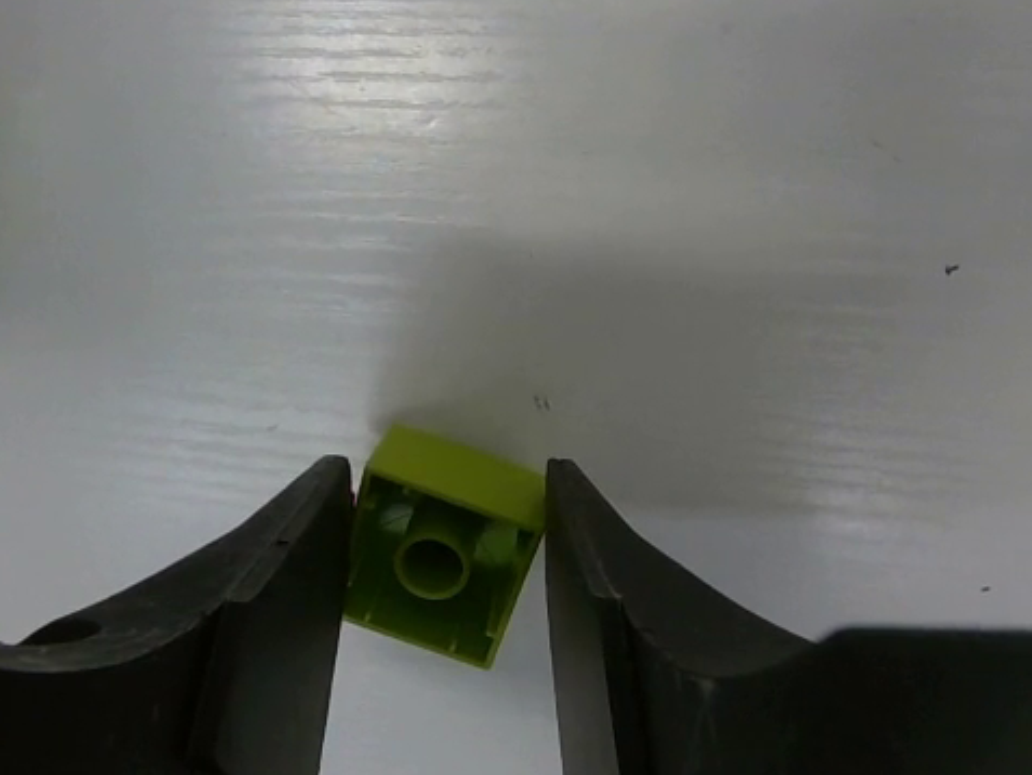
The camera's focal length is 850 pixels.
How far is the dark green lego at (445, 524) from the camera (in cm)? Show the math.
True span ≈ 3.6 cm
Opposite edges: (405, 639), (472, 449)
Apparent span = √((472 − 405)² + (639 − 449)²) = 201 px
Depth = focal length × true span / apparent span = 850 × 3.6 / 201 = 15.2 cm
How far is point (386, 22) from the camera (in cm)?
14.0
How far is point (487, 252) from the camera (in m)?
0.151
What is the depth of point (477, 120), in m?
0.144
